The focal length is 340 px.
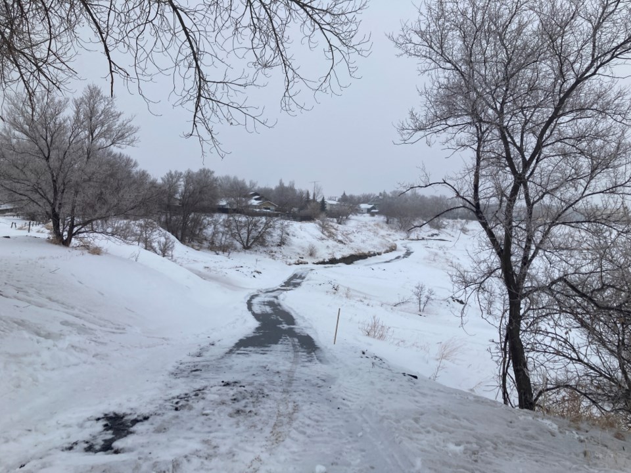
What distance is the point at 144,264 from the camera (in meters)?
15.8

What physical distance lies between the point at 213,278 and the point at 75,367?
20.6m

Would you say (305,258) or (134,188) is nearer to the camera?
(134,188)

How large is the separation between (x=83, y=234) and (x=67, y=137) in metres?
4.44

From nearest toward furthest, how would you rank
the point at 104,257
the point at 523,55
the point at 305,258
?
1. the point at 523,55
2. the point at 104,257
3. the point at 305,258

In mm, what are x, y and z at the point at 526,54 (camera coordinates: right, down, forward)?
(3620, -3123, 5824)

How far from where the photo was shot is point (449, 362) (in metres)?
10.3

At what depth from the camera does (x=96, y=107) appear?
1493 cm

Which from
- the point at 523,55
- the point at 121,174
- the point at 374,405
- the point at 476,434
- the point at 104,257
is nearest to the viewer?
the point at 476,434

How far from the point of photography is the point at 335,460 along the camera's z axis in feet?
10.1

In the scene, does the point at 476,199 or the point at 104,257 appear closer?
the point at 476,199

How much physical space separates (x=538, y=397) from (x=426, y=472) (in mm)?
4149

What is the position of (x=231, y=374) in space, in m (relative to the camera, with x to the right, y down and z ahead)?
(-1.35, 2.21, 5.41)

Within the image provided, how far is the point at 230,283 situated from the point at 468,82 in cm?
2192

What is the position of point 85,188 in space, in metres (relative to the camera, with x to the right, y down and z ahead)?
(-9.54, -2.01, 14.08)

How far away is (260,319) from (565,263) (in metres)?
9.51

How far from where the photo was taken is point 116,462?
9.19 feet

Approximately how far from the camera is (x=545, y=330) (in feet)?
19.2

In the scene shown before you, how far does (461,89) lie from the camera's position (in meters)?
6.43

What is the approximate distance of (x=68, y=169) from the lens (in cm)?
1384

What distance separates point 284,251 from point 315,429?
45027 mm

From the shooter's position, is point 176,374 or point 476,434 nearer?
point 476,434

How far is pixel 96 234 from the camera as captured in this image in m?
16.1
